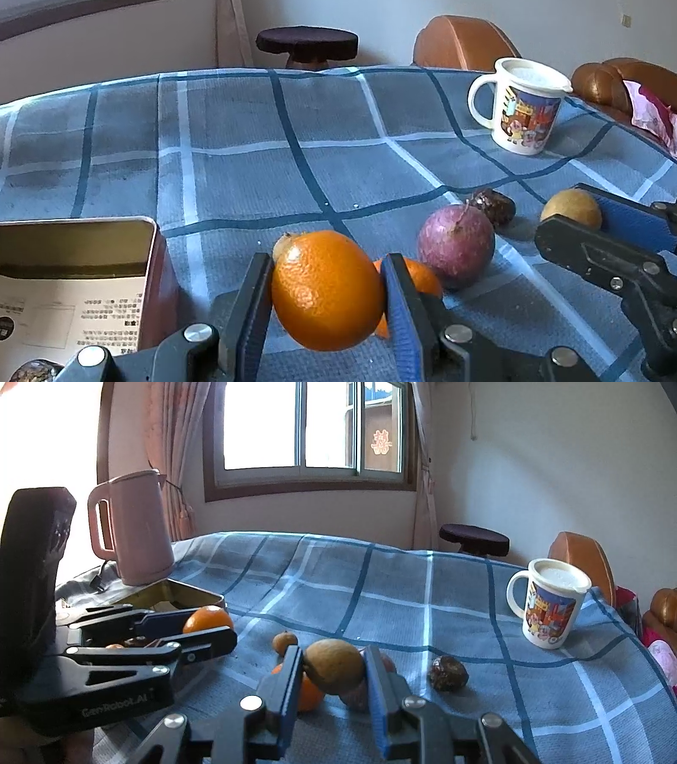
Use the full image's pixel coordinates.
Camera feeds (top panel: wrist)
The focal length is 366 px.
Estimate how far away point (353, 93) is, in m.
0.41
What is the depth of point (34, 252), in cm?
17.6
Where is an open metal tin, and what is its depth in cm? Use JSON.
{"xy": [65, 227], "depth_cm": 17.2}
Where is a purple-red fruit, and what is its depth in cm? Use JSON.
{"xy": [455, 244], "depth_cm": 19.1}
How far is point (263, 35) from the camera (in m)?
2.05
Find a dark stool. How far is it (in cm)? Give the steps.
Location: (306, 40)
Endpoints: (256, 44), (358, 53)
Size in the image = sqrt((358 - 256)^2 + (53 - 44)^2) = 102 px
Real size: about 60.1 cm
Distance = focal length * real size / size in the image = 366 * 60.1 / 102 = 215.7 cm
